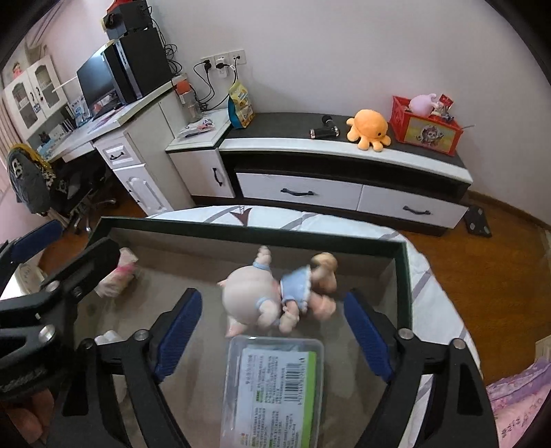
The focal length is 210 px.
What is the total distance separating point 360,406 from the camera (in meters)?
0.105

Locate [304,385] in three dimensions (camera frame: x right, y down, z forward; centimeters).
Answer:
(1.9, 8.5, 9.9)

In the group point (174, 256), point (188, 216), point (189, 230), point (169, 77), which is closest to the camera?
point (189, 230)

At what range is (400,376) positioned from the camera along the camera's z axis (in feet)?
0.162

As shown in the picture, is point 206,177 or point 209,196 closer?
point 206,177

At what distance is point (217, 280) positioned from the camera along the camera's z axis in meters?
0.179

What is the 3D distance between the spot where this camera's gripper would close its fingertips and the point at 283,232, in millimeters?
40

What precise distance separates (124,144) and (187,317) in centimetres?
96.4

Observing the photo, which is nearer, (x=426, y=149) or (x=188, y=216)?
(x=188, y=216)

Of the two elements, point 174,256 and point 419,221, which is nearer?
point 174,256

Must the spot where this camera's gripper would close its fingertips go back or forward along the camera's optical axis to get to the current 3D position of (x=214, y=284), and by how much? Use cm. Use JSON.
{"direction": "forward", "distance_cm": 4.8}

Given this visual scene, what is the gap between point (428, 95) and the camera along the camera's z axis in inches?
22.71

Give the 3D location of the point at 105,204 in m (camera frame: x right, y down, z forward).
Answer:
(-1.489, -0.284, 1.469)

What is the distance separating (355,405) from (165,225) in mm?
203

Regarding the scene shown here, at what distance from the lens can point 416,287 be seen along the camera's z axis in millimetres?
148

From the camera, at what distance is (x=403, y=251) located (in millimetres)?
115

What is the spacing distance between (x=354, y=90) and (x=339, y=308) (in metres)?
1.061

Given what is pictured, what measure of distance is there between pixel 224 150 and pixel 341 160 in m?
0.510

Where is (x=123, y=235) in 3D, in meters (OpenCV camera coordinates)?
(-0.160, -0.001, 0.189)

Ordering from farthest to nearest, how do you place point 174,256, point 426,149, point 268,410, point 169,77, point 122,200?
point 122,200 > point 169,77 > point 426,149 > point 174,256 > point 268,410

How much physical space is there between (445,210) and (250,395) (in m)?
1.100

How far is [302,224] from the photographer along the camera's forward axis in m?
0.206

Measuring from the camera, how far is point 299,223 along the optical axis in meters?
0.208

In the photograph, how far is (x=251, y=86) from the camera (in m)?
0.904

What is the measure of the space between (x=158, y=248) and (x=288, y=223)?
13.3 cm

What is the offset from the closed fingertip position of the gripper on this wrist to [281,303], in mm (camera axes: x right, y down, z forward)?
(6, 7, 4)

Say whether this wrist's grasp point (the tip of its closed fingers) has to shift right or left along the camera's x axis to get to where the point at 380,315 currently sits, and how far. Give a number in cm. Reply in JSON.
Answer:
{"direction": "right", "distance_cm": 4.8}
